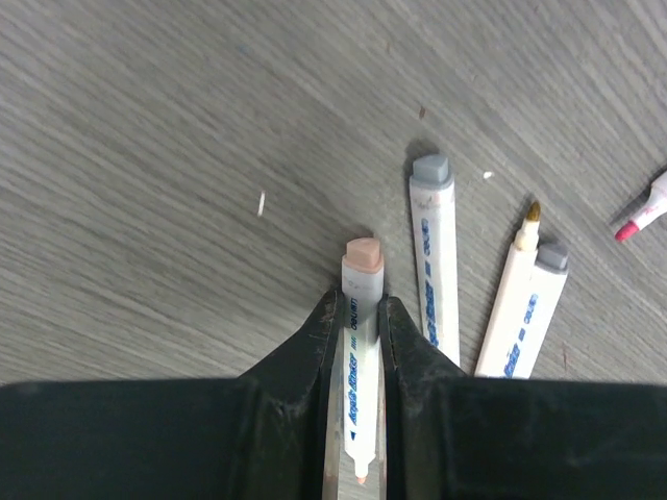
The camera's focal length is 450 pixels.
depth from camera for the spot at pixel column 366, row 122 0.125 m
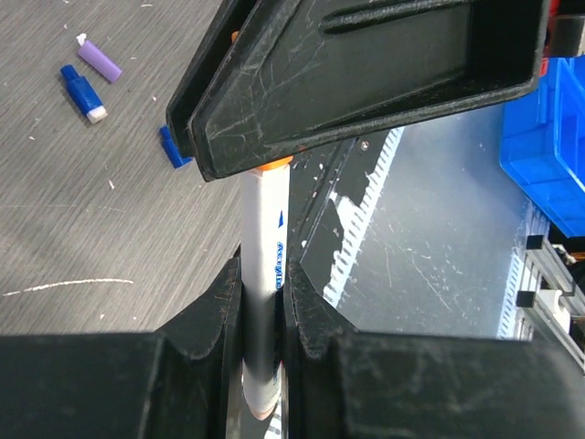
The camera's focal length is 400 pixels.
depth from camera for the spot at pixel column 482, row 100 0.090 m
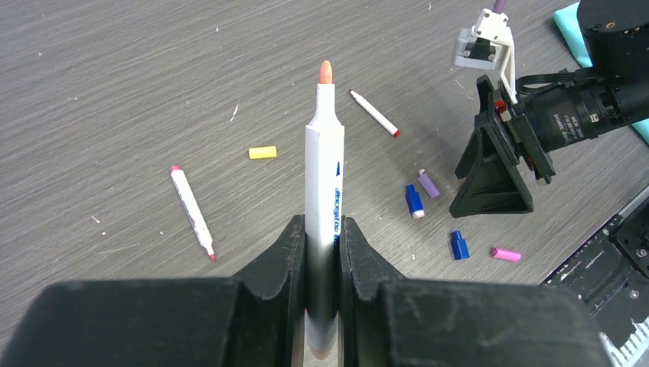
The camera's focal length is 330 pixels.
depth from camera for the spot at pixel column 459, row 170 0.390 m
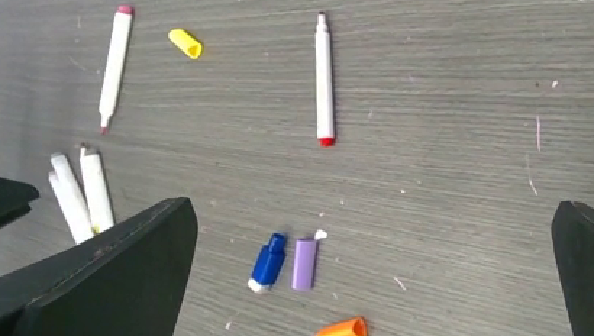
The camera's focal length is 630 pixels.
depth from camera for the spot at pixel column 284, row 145 0.416 m
